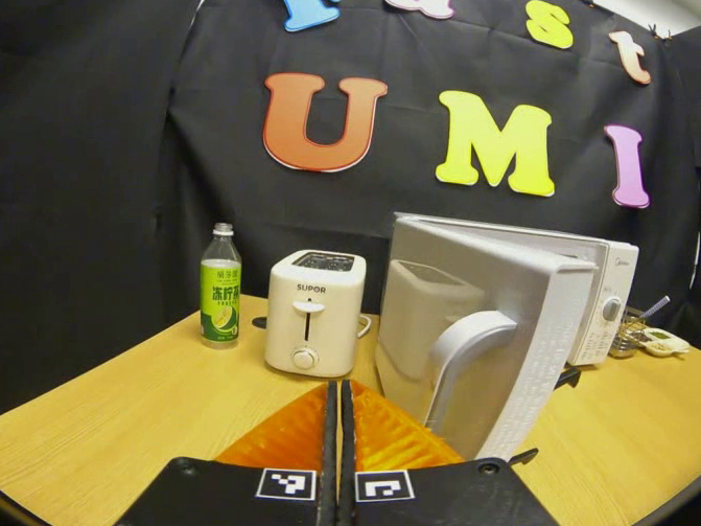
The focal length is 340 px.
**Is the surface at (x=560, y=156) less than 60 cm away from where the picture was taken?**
No.

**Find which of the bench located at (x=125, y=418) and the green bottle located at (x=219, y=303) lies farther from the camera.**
The green bottle, I'd say.

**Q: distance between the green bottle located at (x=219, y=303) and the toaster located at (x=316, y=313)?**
They're about 15.2 cm apart.

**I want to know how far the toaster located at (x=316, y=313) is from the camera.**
I'd estimate 38.9 cm.

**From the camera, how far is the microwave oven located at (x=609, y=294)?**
Around 40.6 cm.

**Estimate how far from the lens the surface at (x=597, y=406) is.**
That's 33.2 cm.

